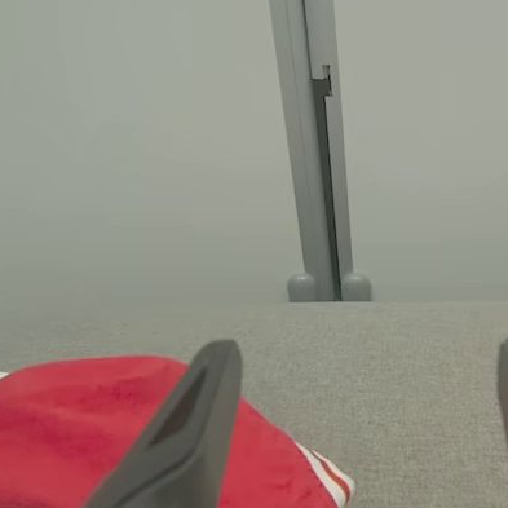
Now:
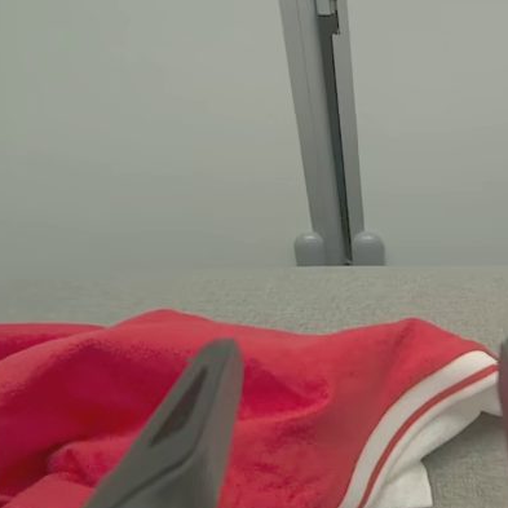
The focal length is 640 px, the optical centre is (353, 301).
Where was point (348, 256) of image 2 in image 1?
[337, 295]
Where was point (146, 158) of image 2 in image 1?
[151, 201]
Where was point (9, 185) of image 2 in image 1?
[19, 225]
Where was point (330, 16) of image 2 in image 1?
[323, 79]
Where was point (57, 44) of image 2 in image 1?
[72, 98]
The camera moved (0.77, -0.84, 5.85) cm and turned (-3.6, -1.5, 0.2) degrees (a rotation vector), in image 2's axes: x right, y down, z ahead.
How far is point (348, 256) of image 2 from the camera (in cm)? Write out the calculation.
Same point in image 1: (337, 295)
Lens distortion: small
Corrected for the turn = (337, 295) rotated by (3.6, 1.5, -0.2) degrees = (354, 255)
Parallax in x = 354 - 348 = 6 px, too small to triangulate
Depth by eye ≈ 82.6 cm
